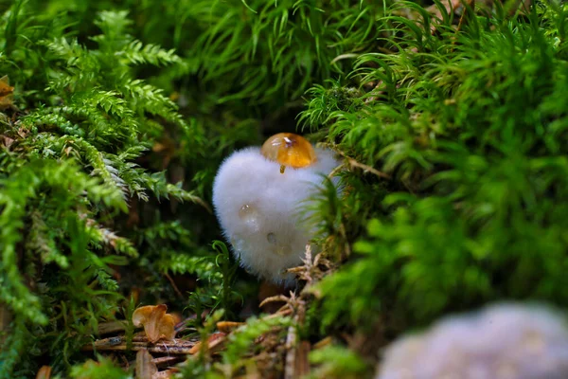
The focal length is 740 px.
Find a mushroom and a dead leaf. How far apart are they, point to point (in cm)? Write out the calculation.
Mushroom: at (270, 203), depth ≈ 10.9 cm
Dead leaf: at (155, 322), depth ≈ 11.0 cm
Offset across the image ≈ 2.4 cm
Depth offset = 11.0 - 10.9 = 0.1 cm
Straight-line distance = sqrt(offset across the image^2 + depth offset^2) = sqrt(2.4^2 + 0.1^2) = 2.4 cm
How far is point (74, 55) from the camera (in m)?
0.122
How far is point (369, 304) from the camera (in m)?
0.088
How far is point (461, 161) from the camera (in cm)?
8.8
